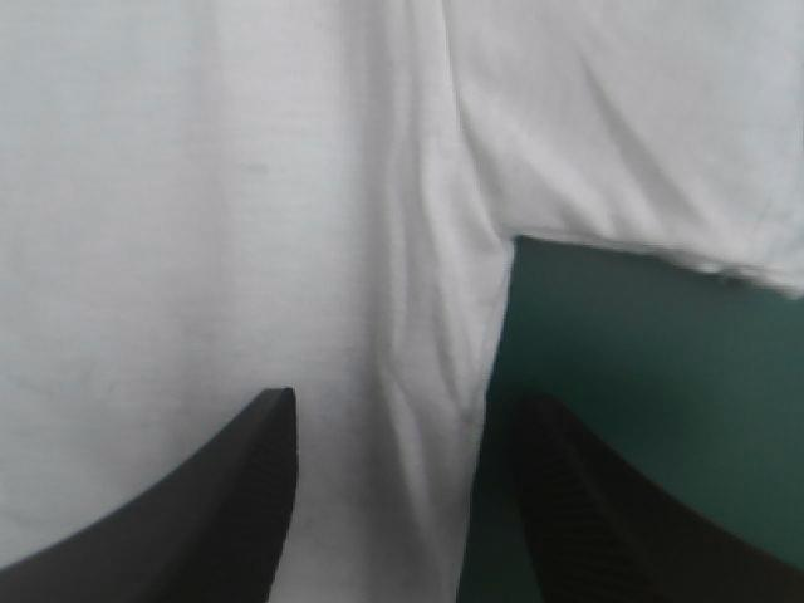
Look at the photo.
fingertips to the sleeve along approach axis:
0.9 inches
fingertip-to-T-shirt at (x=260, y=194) distance:
2.3 inches
vertical aim offset for the sleeve, gripper frame:
2.2 inches up
the sleeve lateral side relative to the gripper:
right
